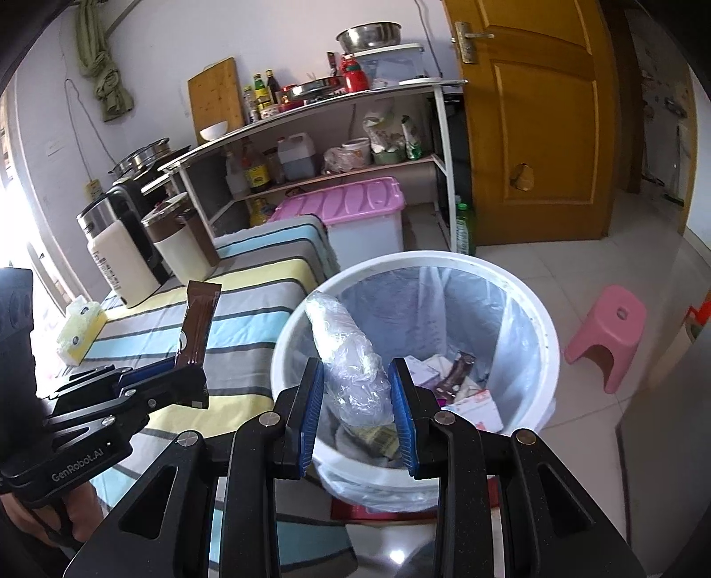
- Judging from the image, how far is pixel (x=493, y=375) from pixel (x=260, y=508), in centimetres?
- Roughly 27.5cm
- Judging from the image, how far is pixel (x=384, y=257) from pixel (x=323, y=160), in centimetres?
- Roughly 106.7cm
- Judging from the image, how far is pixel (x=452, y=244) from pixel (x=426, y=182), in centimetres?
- Roughly 41.5cm
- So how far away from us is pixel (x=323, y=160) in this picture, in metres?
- Roughly 1.170m
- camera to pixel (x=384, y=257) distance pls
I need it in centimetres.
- Roughly 31.0cm
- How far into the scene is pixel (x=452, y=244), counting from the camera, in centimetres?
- Roughly 103.9cm
